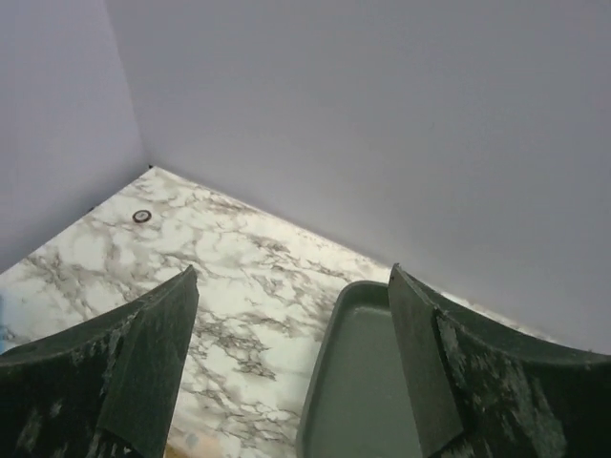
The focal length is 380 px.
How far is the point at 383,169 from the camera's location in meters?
0.675

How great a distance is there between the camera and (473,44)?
492 millimetres

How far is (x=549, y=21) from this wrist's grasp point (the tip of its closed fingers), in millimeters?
495

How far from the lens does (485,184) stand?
60.3cm

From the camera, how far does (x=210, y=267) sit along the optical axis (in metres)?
0.760

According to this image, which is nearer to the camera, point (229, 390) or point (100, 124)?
point (229, 390)

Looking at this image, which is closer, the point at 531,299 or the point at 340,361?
the point at 340,361

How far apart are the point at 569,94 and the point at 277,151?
0.492m

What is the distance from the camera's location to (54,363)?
0.067m

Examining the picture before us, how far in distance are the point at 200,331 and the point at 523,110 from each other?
0.615 metres

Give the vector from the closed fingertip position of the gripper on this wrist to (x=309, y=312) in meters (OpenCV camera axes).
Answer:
(0.009, 0.134, 0.560)

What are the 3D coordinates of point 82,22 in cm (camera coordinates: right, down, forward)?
(-42.3, -39.2, 69.5)

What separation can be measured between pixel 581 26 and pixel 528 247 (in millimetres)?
341

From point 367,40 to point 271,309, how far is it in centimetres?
48.2

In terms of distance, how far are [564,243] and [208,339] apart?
0.614 m

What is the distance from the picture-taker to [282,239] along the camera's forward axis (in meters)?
0.833

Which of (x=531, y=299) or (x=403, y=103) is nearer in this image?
(x=403, y=103)

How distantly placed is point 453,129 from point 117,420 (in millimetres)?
590

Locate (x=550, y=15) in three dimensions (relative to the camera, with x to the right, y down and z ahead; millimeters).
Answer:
(287, -255, 438)

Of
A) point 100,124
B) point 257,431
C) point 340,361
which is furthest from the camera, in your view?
point 100,124

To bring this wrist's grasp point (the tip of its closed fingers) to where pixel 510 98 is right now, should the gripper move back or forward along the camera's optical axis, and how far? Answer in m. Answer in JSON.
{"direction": "forward", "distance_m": 0.361}

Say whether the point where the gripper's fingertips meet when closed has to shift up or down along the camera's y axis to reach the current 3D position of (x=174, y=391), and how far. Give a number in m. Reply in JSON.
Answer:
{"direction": "down", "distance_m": 0.034}

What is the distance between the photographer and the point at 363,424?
57.5cm

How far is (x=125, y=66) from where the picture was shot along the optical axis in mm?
810

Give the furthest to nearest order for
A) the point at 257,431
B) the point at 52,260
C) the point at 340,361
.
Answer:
the point at 52,260 → the point at 340,361 → the point at 257,431

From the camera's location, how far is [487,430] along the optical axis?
71 millimetres

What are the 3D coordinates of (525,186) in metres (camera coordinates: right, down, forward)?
(0.336, -0.069, 0.574)
